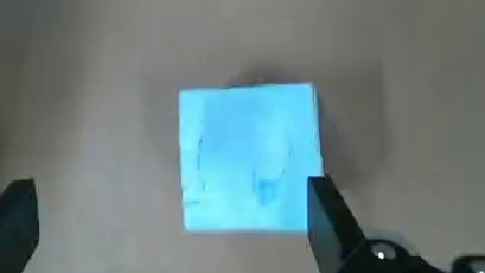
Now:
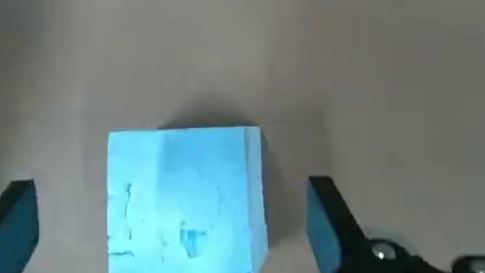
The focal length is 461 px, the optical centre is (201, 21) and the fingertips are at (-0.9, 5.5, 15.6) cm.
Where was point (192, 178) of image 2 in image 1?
[259, 133]
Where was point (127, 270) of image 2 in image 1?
[202, 217]
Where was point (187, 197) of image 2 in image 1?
[256, 151]
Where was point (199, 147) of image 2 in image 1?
[264, 104]
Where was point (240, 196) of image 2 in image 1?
[305, 148]
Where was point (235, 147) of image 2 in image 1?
[300, 103]
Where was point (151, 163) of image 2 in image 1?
[219, 119]
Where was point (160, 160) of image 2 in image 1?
[227, 117]
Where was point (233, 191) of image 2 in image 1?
[298, 144]
